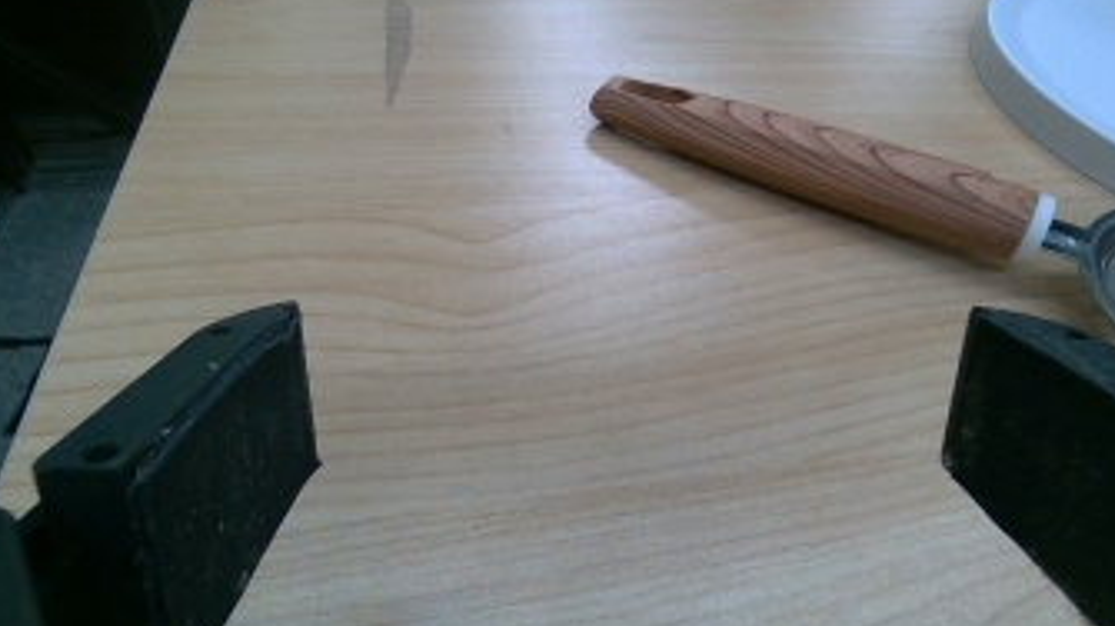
How wide is the wooden handle at (936, 201) from the gripper's point of view?
-> 1.9 cm
Say the depth of the wooden handle at (936, 201).
A) 17.5 cm
B) 9.0 cm
-> A
How long do you think the wooden handle at (936, 201) is?
A) 12.1 cm
B) 6.2 cm
-> A
